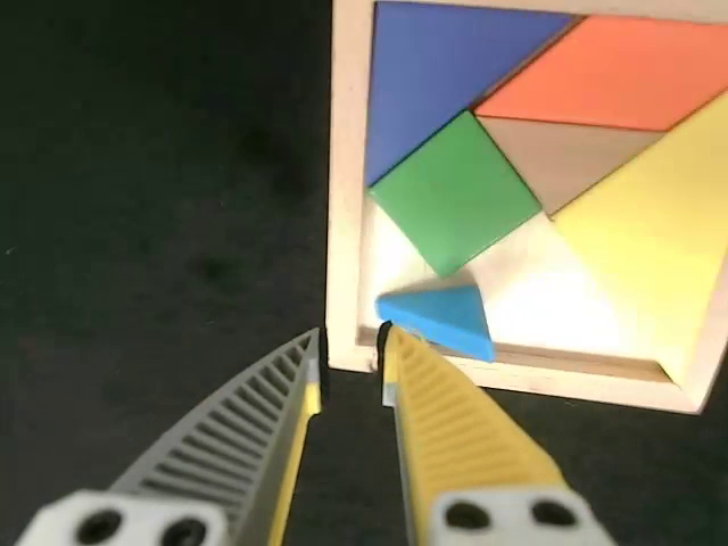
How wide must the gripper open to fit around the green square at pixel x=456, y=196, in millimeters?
Roughly 35 mm.
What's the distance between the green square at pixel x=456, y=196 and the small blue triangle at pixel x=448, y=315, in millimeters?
It comes to 36 mm.
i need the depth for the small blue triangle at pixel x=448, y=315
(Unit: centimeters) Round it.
The small blue triangle at pixel x=448, y=315 sits about 16 cm away.
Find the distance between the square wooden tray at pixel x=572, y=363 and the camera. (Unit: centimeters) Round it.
Looks like 17 cm.
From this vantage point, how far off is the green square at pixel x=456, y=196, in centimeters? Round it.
Maybe 15 cm.
